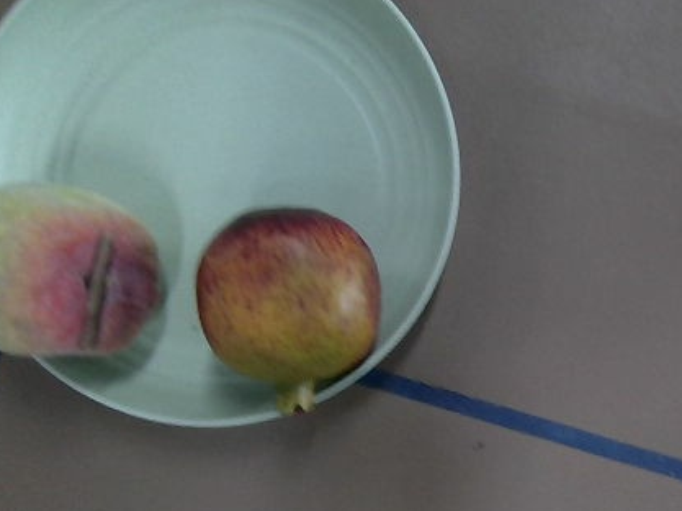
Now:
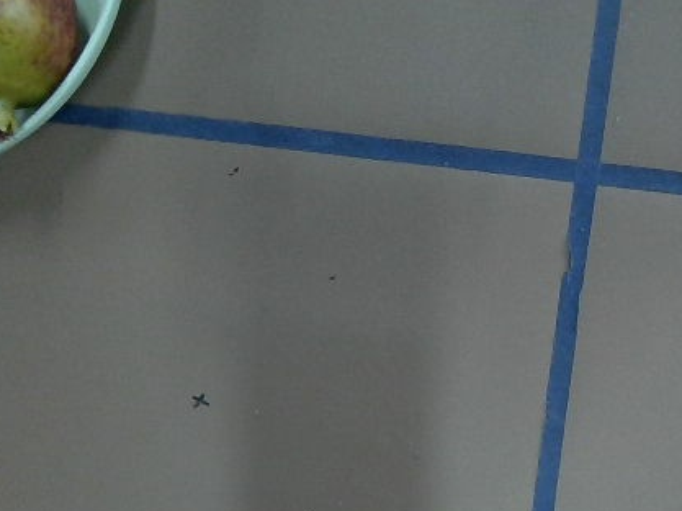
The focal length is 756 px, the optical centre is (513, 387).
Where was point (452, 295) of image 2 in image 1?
out of view
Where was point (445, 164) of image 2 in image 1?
[671, 475]
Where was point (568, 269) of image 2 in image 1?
out of view
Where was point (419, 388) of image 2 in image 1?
out of view
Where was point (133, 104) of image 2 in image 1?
[398, 370]
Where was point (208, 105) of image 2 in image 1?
[466, 383]
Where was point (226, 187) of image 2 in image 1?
[468, 458]
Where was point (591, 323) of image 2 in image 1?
out of view
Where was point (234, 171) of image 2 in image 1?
[478, 445]
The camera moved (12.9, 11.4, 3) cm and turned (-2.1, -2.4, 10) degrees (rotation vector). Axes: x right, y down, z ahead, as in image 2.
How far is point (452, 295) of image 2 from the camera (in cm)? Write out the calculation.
In image 1: out of view, so can't triangulate
Depth: about 34.5 cm
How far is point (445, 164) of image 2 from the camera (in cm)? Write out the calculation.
In image 1: (671, 475)
Lens distortion: small
Without the rotation = (671, 475) rotated by (2.1, 2.4, -10) degrees = (714, 416)
Parallax in x = 714 - 445 = 269 px
Pixels from centre = 714 - 513 = 201 px
Depth = (focal length * move right - pixels from centre * move ahead) / parallax = (756 * 12.9 - 201 * 3) / 269 = (9752.4 - 603) / 269 = 9149.4 / 269 = 34.0 cm
